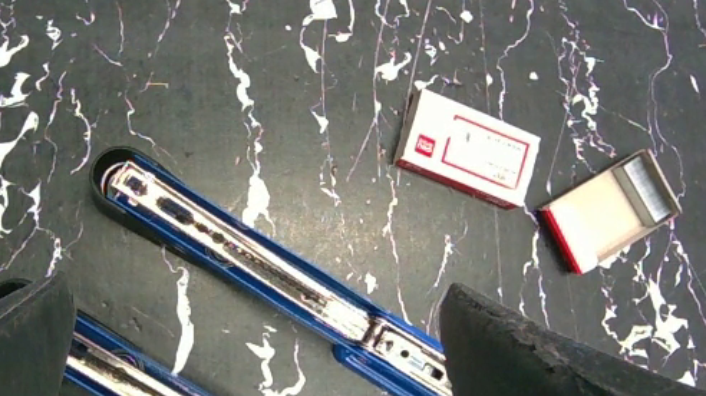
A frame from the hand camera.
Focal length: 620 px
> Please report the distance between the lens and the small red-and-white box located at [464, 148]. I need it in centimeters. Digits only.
31.0
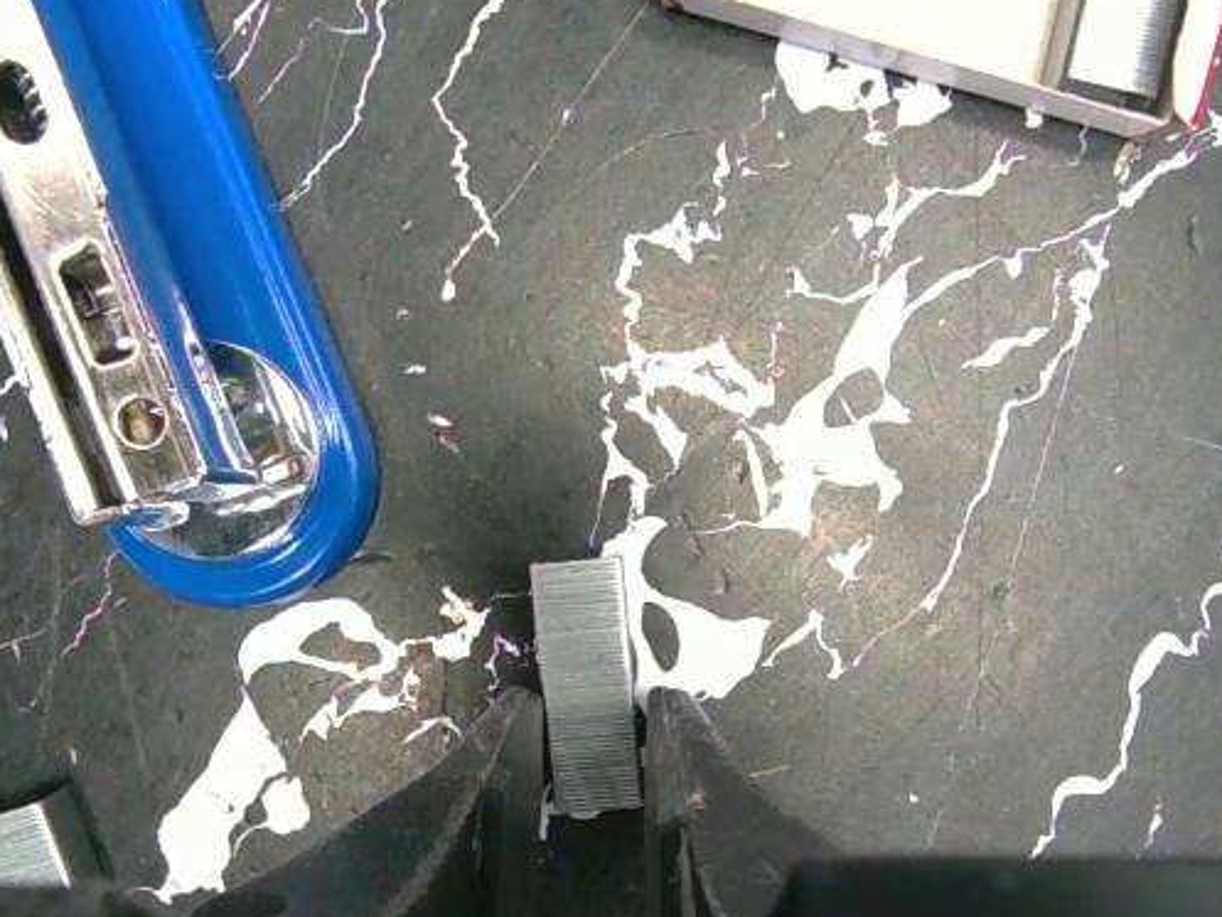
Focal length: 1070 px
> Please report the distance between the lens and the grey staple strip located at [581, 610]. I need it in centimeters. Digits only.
14.7
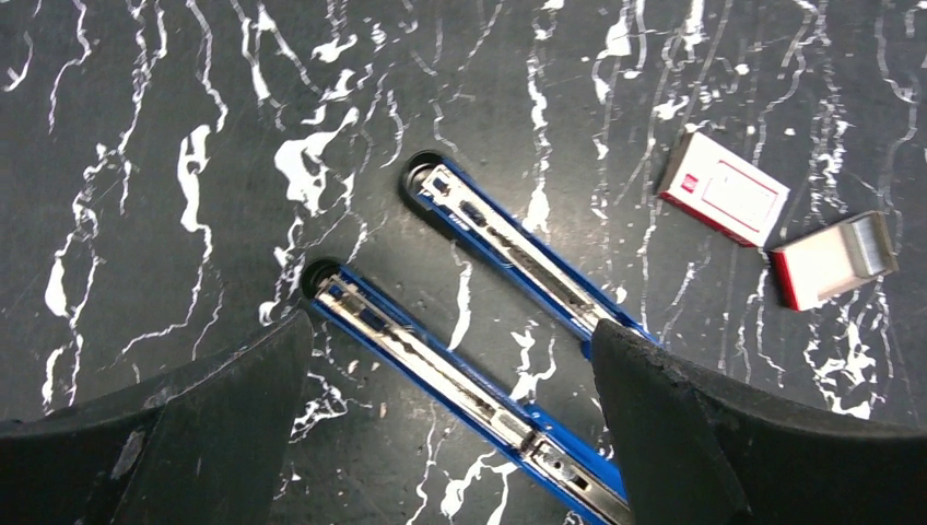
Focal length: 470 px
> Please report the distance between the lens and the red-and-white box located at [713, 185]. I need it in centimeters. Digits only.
26.6
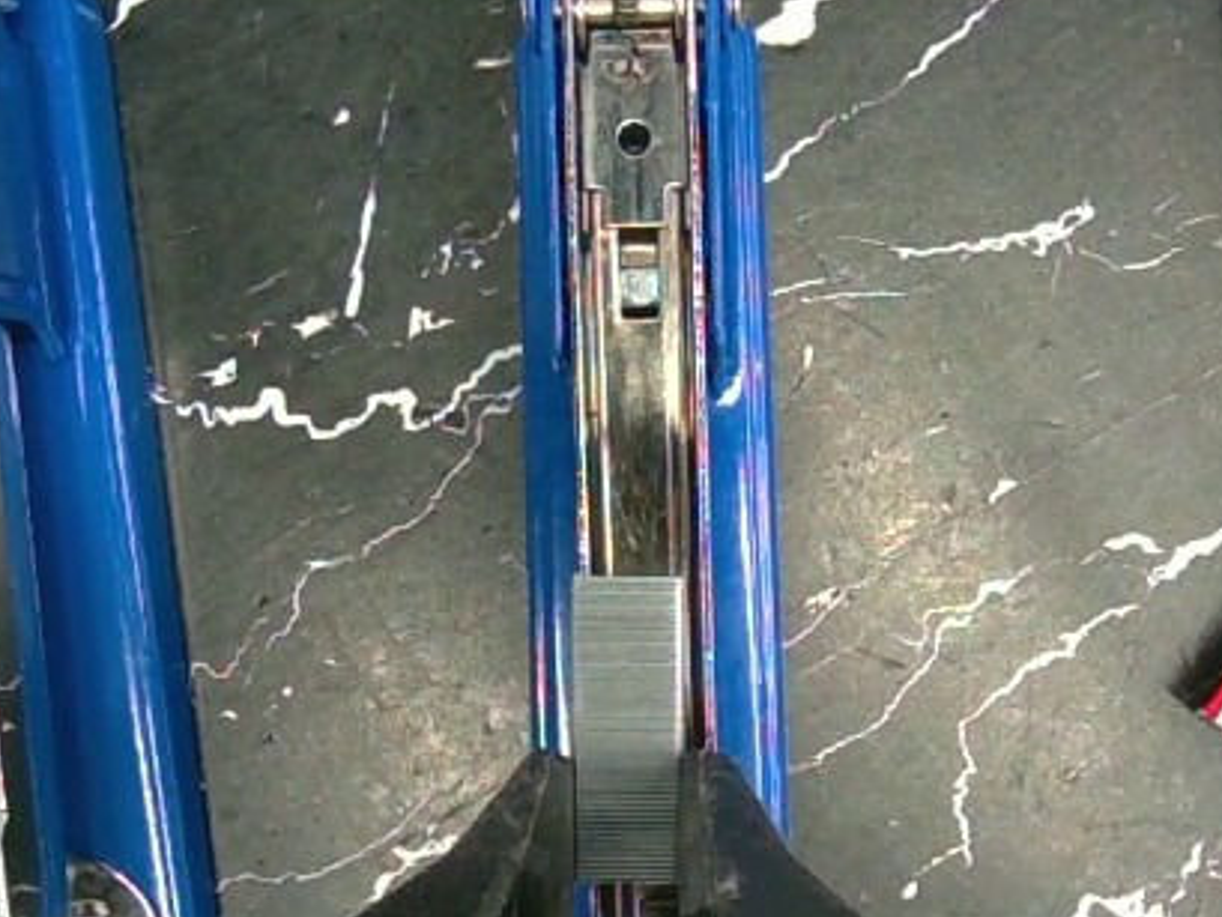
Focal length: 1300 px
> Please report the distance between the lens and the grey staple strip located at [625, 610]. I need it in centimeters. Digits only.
14.6
